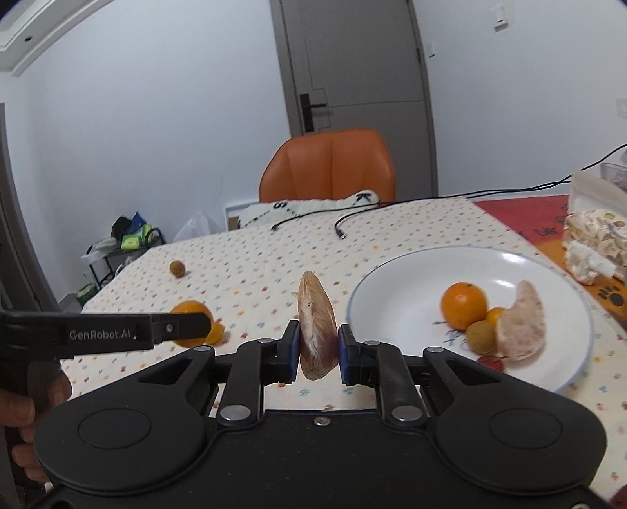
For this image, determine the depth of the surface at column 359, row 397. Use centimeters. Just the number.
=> 20
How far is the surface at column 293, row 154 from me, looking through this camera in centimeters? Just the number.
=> 101
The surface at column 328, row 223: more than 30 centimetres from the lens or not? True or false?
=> true
